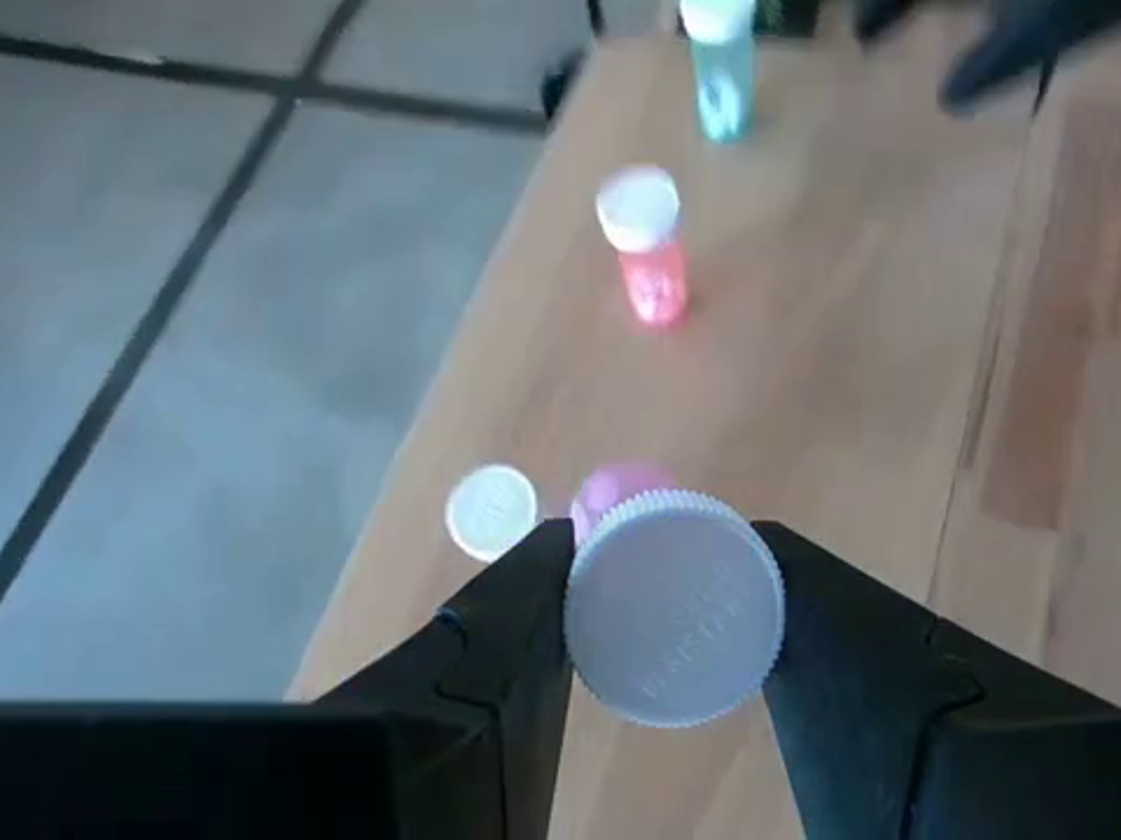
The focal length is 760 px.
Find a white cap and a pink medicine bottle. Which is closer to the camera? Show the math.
White cap: pixel (676, 605), depth: about 8.5 cm
Pink medicine bottle: pixel (638, 194), depth: about 24.8 cm
Comparison: 8.5 < 24.8
Closer: white cap
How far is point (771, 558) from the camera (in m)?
0.088
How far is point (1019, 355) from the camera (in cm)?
41.4
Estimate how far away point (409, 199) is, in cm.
165.4
